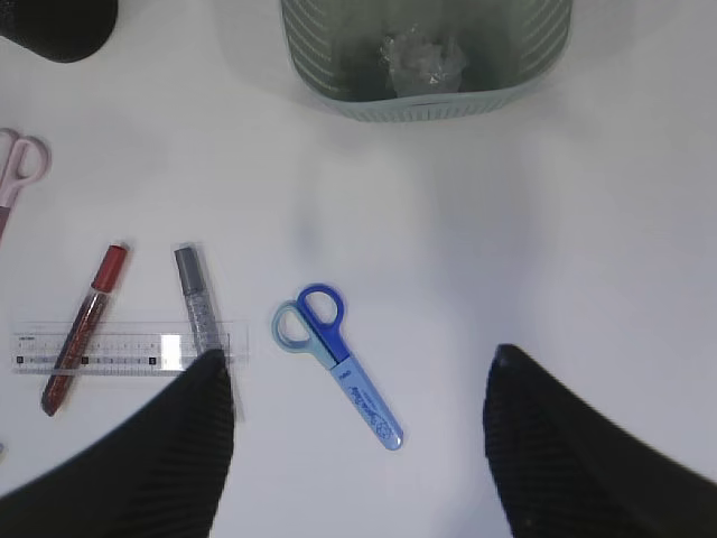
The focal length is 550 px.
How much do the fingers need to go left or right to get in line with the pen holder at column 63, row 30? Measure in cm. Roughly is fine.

Left 19 cm

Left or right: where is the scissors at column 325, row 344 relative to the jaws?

Left

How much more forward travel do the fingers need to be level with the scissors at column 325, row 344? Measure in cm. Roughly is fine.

22 cm

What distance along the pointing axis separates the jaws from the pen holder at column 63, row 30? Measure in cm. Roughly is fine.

31 cm

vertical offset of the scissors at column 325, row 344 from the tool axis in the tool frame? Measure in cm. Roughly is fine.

Down 14 cm

